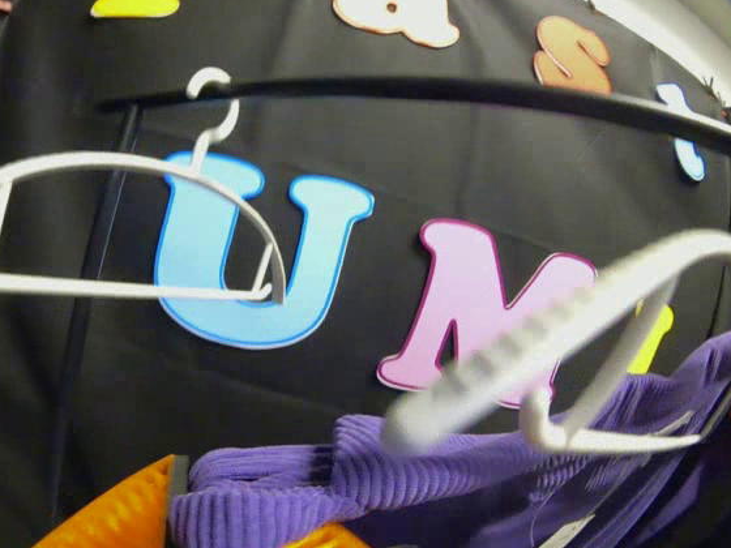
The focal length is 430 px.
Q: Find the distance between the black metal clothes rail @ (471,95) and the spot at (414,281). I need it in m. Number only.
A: 0.474
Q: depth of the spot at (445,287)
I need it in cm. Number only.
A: 66.9
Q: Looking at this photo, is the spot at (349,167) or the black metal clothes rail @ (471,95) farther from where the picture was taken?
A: spot at (349,167)
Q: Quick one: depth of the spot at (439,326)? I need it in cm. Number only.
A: 67.0
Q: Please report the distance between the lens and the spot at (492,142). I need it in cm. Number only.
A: 67.6
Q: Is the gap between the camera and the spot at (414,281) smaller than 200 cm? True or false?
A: true
